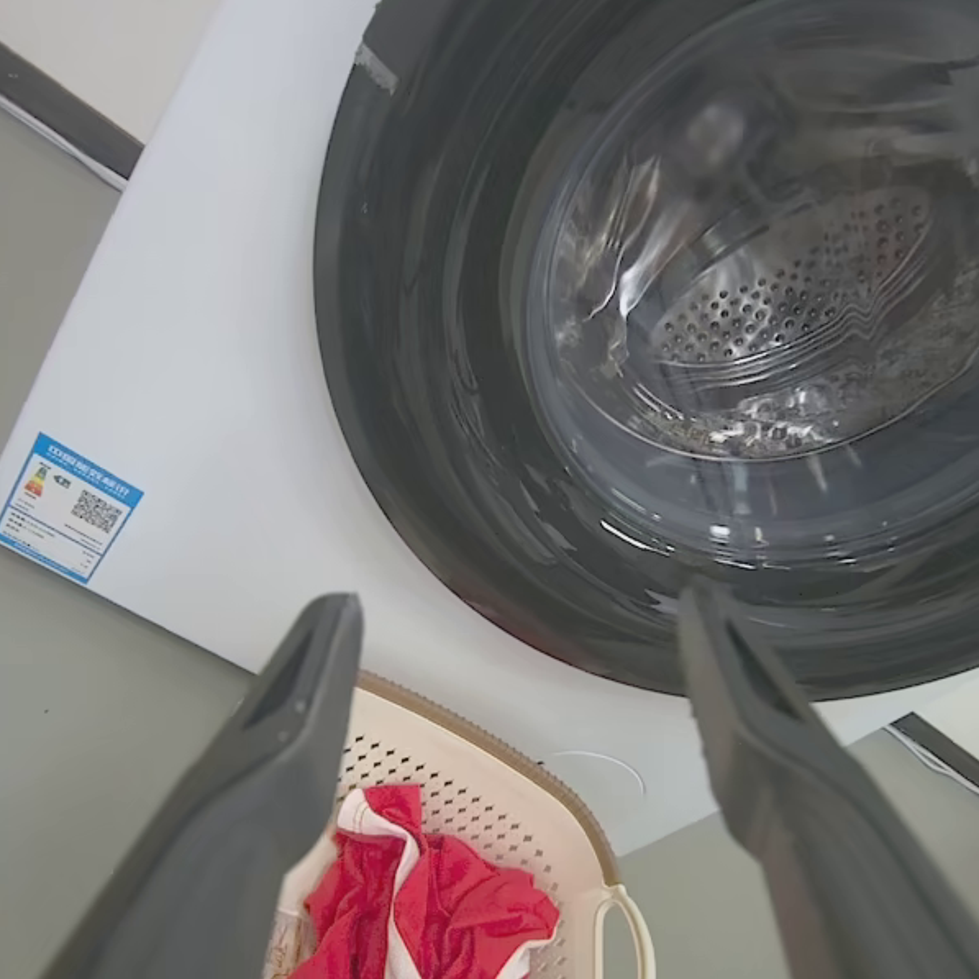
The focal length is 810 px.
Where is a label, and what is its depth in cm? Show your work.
Location: (69, 505)
Opposite edges: (17, 485), (115, 538)
Apparent size = √((115 − 17)² + (538 − 485)²) = 111 px
True size ≈ 7.1 cm
Distance = focal length × true size ÷ apparent size = 810 × 7.1 ÷ 111 = 51.8 cm
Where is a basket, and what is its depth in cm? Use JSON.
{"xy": [500, 804], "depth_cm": 60.9}
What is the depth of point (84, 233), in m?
0.843
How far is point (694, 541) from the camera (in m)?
0.533
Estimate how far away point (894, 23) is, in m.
0.335
